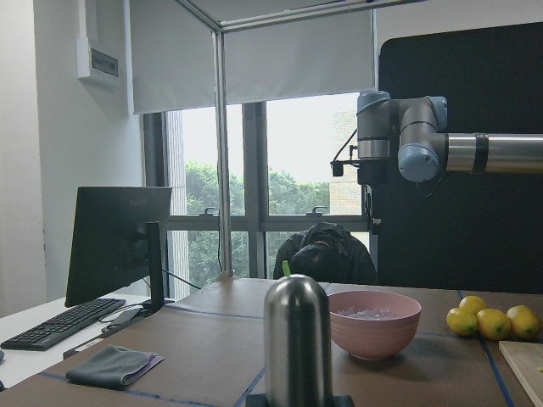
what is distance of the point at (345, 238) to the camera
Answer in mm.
Somewhere near 1777 millimeters.
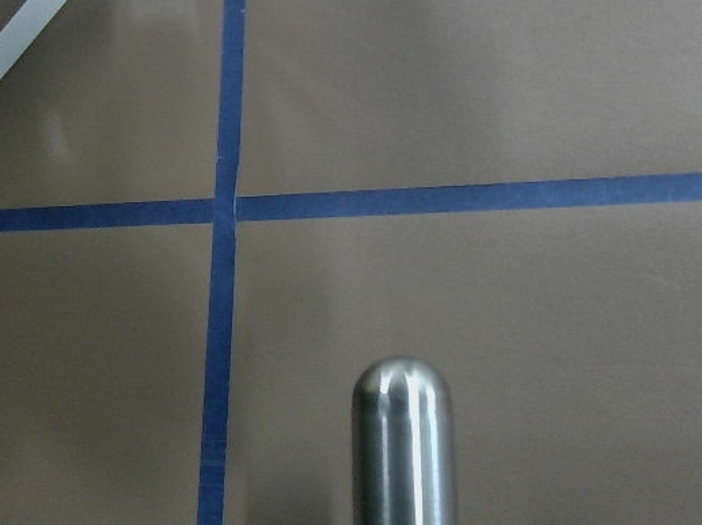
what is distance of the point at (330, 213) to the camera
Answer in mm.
Somewhere near 235 millimeters.
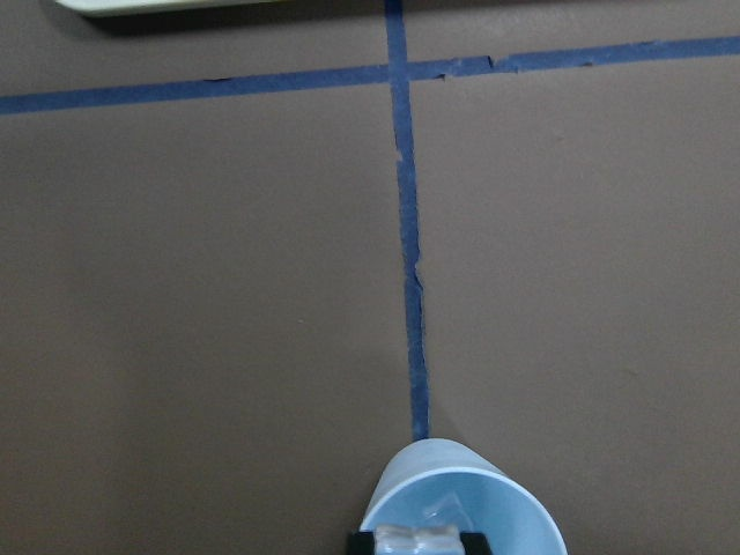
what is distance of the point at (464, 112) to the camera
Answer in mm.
Somewhere near 278 millimeters.
